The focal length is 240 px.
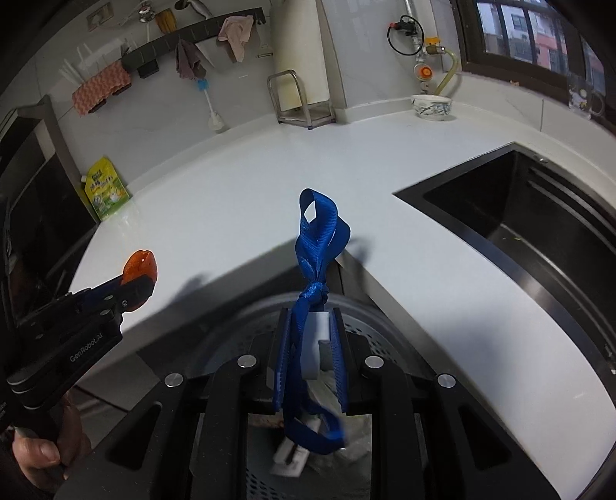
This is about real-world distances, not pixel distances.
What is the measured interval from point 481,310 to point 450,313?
0.027 metres

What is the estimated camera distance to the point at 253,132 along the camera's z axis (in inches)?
25.93

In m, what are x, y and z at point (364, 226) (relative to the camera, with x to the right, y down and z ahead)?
(0.054, -0.036, 0.229)

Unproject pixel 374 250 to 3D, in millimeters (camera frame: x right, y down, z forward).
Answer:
(57, -10, 204)

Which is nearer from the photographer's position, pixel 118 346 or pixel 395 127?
pixel 118 346

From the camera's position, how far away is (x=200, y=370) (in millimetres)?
236

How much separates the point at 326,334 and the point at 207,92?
0.733m

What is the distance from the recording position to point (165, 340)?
9.27 inches

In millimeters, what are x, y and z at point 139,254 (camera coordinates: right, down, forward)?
(-141, -7, 161)

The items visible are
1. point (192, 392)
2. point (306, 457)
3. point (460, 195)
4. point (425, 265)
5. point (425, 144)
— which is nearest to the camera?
point (192, 392)

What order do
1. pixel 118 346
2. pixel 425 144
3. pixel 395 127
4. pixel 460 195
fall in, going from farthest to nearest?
pixel 395 127
pixel 425 144
pixel 460 195
pixel 118 346

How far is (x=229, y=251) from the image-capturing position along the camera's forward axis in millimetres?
247

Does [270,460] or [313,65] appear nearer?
[270,460]

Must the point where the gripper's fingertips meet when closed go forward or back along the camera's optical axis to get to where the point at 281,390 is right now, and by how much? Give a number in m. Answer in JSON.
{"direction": "back", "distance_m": 0.059}

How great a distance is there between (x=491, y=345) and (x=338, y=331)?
118 mm

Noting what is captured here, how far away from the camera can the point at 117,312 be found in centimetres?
11.3

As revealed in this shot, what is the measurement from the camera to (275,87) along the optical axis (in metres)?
0.575

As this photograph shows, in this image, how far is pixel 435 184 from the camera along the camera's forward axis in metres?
0.257

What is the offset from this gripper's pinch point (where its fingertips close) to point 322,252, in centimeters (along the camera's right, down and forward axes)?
(0.7, -4.3, 1.9)

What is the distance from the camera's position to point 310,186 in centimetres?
30.6

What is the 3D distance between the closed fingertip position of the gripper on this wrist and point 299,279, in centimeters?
15.4

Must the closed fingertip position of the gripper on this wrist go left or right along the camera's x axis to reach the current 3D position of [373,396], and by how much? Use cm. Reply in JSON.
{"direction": "right", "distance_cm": 2.0}

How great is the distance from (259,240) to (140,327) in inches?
6.71

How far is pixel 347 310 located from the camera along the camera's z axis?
24.6cm

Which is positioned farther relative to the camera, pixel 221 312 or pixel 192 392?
pixel 221 312

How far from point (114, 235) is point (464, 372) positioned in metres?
0.618

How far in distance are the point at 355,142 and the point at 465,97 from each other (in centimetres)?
42.3
